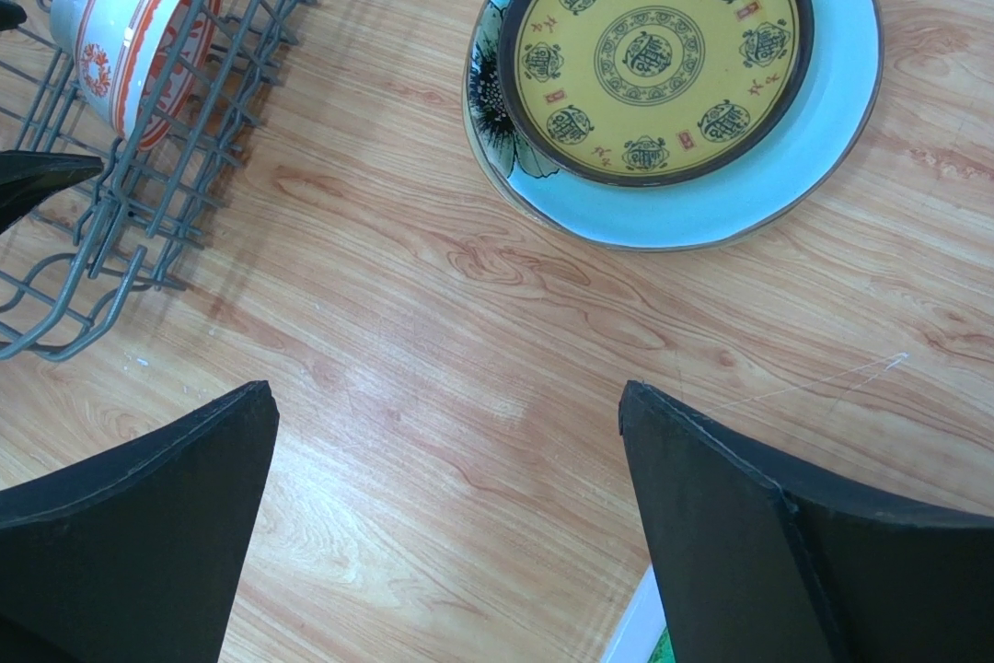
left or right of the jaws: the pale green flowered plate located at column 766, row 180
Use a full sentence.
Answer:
In the photo, the pale green flowered plate located at column 766, row 180 is found to the right of the gripper.
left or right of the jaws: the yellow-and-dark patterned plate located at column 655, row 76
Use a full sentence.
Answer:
In the photo, the yellow-and-dark patterned plate located at column 655, row 76 is found to the right of the gripper.
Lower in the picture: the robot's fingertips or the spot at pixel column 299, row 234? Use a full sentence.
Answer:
The robot's fingertips are lower in the picture.
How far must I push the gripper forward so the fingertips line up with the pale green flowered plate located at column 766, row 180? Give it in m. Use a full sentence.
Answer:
Only counting the approach direction, the pale green flowered plate located at column 766, row 180 is forward of the fingertip plane by 0.154 m.
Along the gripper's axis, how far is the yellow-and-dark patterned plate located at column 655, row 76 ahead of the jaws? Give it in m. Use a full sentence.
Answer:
Moving straight along its axis, the tool tip reaches the level of the yellow-and-dark patterned plate located at column 655, row 76 after 0.215 m.
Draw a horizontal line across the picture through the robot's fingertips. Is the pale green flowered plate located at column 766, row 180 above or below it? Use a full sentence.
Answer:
In the picture, the pale green flowered plate located at column 766, row 180 is above the robot's fingertips.
